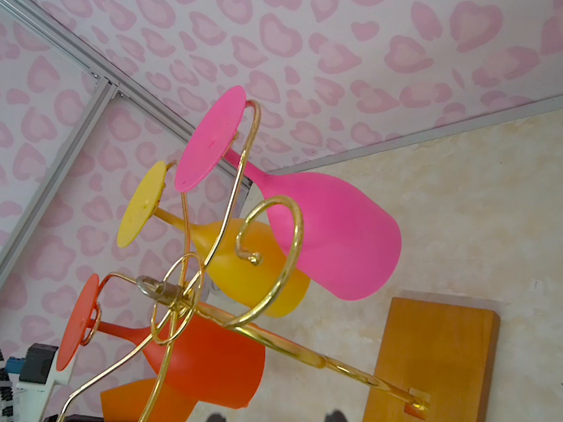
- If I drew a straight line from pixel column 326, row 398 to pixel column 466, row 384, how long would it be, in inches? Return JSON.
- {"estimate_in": 7.6}
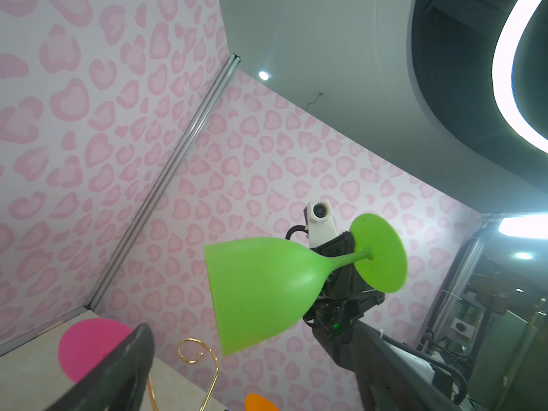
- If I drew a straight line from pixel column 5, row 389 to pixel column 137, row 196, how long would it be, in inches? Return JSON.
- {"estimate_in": 18.9}
